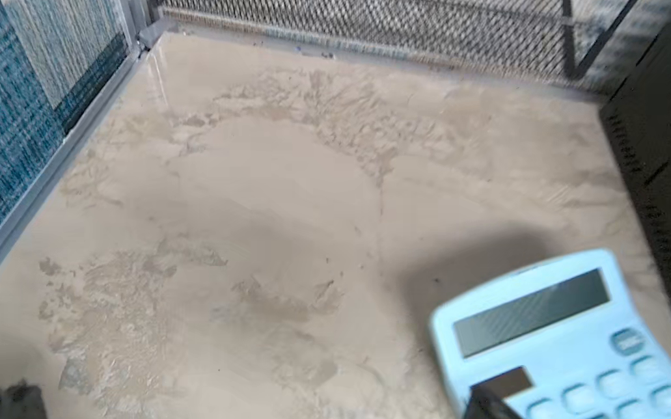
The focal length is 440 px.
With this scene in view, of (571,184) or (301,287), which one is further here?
(571,184)

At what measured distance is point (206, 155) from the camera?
0.363 meters

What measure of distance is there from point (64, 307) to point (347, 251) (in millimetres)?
201

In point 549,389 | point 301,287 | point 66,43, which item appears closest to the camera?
point 549,389

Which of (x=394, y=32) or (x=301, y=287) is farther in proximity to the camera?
(x=394, y=32)

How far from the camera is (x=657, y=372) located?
0.869 feet

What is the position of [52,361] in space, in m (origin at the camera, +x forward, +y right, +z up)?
(0.262, -0.182, -0.092)

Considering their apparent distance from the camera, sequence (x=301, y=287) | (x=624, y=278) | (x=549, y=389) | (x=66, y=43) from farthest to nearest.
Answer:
(x=66, y=43) > (x=624, y=278) > (x=301, y=287) > (x=549, y=389)

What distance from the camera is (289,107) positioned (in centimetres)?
40.3

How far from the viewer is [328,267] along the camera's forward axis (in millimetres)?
313

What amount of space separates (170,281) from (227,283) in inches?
1.59

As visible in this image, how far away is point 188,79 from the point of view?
1.385ft

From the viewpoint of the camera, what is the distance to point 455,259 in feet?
1.066

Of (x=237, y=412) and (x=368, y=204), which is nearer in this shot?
(x=237, y=412)

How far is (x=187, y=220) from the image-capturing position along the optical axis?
1.065 feet

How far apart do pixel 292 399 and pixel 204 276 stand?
96 millimetres

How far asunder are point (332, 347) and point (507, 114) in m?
0.255

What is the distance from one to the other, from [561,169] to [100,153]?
0.385 metres

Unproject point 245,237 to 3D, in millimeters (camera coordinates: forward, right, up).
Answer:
(320, -69, -18)

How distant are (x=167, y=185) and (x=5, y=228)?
0.134 m

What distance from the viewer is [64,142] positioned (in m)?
0.371

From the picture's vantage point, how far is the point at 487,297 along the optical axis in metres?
0.266

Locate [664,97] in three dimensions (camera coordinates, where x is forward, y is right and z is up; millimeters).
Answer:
(345, 223, 76)
